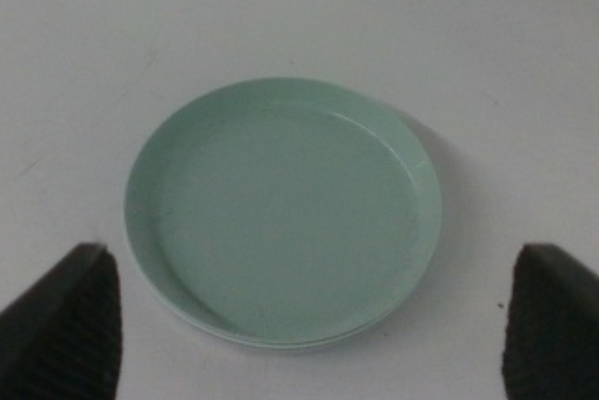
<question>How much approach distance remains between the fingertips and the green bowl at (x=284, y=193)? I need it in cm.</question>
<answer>About 35cm</answer>
